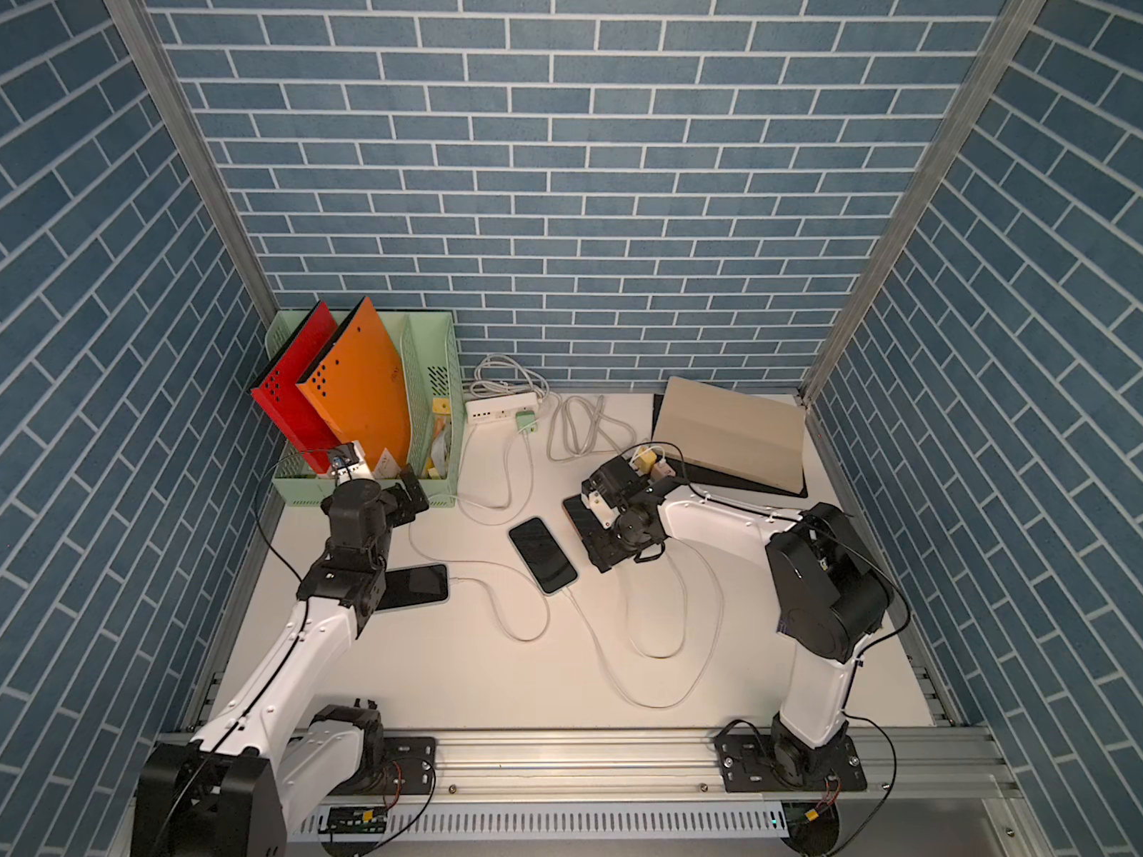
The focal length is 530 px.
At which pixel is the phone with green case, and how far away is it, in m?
(538, 553), 0.967 m
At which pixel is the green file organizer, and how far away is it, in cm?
(283, 328), 100.2 cm
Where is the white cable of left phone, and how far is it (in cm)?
(500, 564), 96.2 cm
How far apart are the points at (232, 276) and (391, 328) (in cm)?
30.0
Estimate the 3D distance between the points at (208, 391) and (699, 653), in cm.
93.0
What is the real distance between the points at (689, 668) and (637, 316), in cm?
68.0
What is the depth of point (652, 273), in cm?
103.2
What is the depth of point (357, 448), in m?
0.732
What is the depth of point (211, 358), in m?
0.906
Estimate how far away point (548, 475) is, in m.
1.108
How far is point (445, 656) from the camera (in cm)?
86.7
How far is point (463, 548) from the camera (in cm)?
98.6
